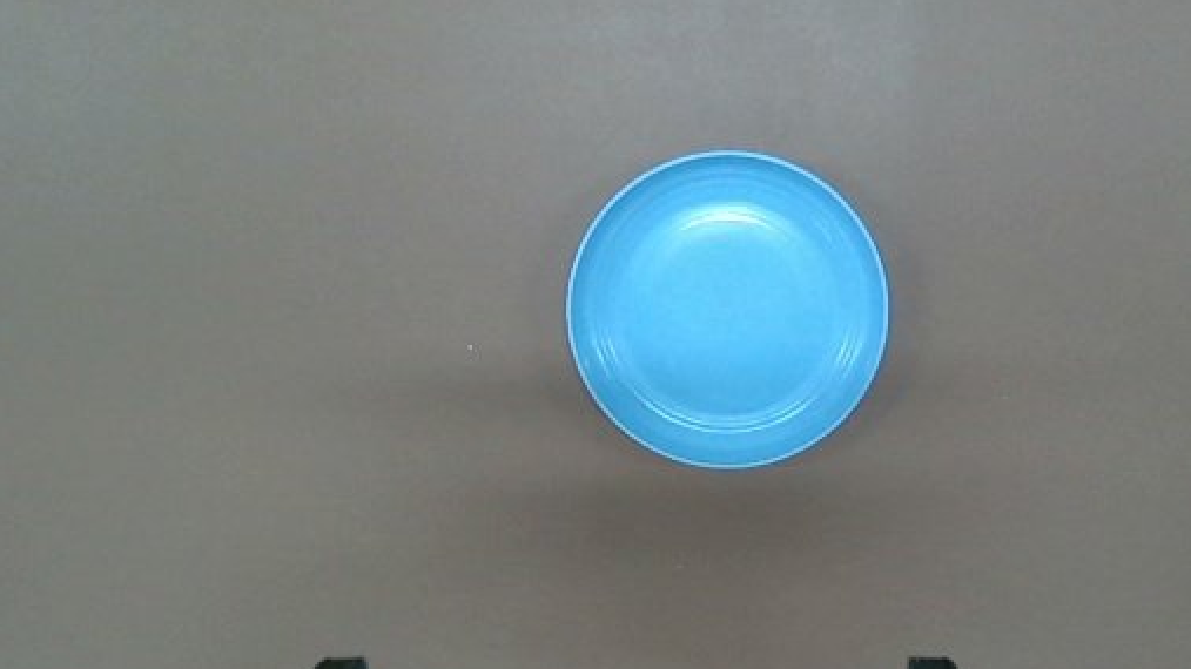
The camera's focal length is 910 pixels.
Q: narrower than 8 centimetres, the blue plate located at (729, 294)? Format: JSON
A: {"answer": false}
